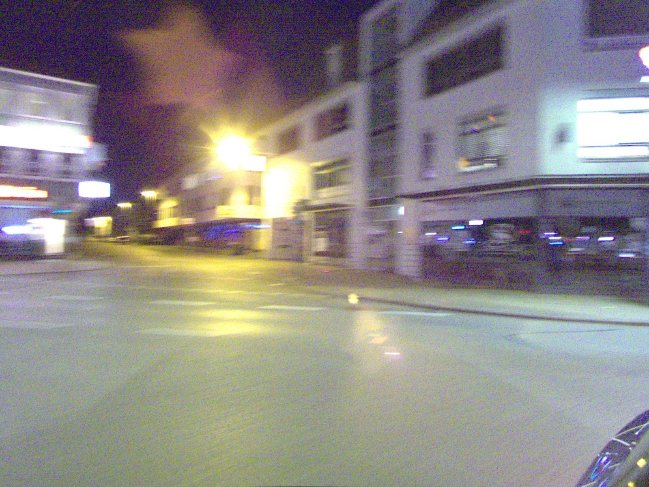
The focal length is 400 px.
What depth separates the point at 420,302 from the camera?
1083 centimetres

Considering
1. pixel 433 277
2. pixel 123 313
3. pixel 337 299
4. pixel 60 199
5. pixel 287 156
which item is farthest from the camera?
pixel 287 156

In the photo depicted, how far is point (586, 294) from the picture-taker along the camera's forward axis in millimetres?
13248

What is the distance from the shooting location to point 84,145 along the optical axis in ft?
75.0

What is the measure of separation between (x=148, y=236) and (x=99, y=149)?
49.3m

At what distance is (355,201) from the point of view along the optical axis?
2227cm

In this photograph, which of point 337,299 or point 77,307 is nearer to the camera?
point 77,307

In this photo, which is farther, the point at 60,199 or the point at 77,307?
the point at 60,199

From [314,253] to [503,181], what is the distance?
1453 cm

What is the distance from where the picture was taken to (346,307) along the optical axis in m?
10.3

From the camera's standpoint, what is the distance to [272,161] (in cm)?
3107

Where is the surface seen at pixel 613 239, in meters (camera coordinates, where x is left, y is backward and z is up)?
(-16.13, -23.55, 0.22)

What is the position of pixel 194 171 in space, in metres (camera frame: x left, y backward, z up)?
(16.34, -49.75, 8.66)

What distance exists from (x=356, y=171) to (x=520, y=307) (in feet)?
44.1

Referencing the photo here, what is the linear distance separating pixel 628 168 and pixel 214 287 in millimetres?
14122

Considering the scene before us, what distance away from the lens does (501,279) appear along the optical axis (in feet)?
59.6

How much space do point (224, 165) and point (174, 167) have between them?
30967 mm

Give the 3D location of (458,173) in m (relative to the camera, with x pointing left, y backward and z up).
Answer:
(-5.42, -16.61, 2.73)

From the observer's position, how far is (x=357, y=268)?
22070 millimetres

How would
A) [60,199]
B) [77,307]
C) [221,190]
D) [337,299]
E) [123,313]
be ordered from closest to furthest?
[123,313]
[77,307]
[337,299]
[60,199]
[221,190]

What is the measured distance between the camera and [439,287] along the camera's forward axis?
14377 mm

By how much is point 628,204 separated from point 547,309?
6.11m
